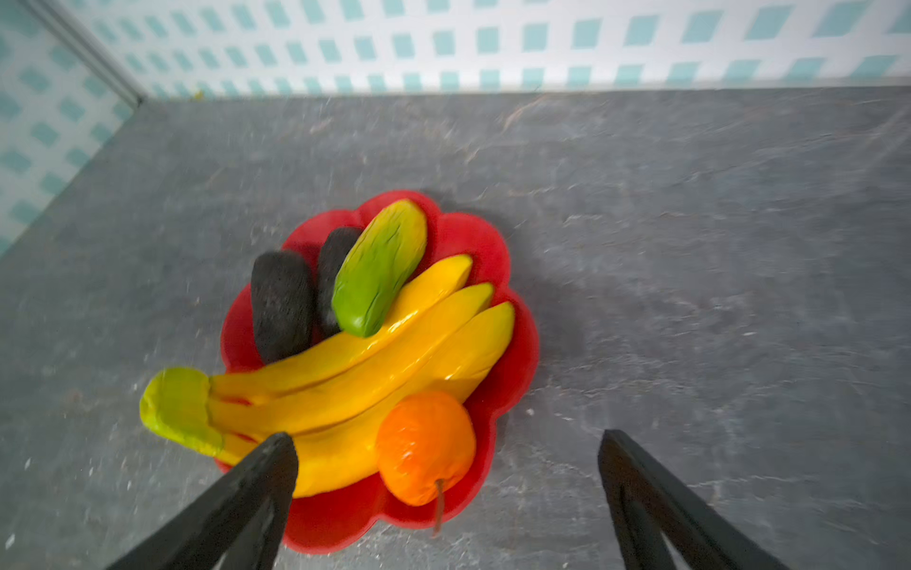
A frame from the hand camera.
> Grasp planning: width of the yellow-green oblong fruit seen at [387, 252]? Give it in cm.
5
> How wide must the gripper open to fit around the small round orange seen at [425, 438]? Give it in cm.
6
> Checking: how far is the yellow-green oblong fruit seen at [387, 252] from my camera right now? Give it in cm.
24
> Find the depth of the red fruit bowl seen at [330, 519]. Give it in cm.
20
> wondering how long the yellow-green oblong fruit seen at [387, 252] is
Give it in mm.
115
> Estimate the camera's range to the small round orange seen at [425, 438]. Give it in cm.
18
